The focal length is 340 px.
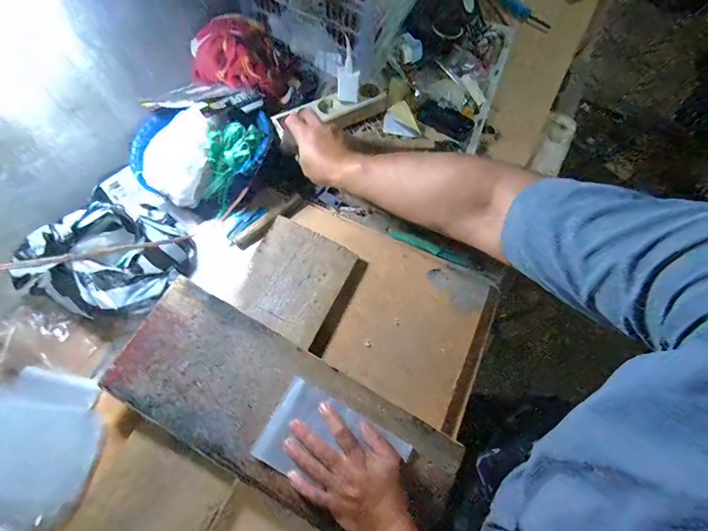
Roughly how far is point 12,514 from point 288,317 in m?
0.44

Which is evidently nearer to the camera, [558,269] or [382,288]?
[558,269]

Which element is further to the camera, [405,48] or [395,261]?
[405,48]

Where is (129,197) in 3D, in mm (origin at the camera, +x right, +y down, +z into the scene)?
(-406, -124, 618)

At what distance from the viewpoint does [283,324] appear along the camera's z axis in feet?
1.75

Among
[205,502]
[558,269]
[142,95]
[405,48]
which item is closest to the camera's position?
[558,269]

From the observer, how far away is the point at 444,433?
490mm

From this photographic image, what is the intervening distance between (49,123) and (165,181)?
0.513ft

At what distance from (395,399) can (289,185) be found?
1.391ft

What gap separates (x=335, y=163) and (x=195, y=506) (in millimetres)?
490

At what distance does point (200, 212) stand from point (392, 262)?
37.2cm

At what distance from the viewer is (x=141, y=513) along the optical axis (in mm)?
442

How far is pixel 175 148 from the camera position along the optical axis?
1.773 ft

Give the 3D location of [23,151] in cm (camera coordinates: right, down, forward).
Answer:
(-45.5, -15.7, 47.0)

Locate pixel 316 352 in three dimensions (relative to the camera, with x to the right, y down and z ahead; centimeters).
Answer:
(-5.6, 13.2, 51.4)

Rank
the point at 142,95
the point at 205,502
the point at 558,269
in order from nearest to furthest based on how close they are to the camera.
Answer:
the point at 558,269
the point at 205,502
the point at 142,95

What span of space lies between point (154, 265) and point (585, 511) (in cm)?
58.7

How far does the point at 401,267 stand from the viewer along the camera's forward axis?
0.59 m

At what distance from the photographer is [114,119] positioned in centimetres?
55.5

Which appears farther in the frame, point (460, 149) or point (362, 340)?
point (460, 149)

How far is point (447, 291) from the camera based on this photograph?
0.59 meters

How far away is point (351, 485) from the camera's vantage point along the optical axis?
16.17 inches

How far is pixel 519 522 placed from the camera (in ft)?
1.08
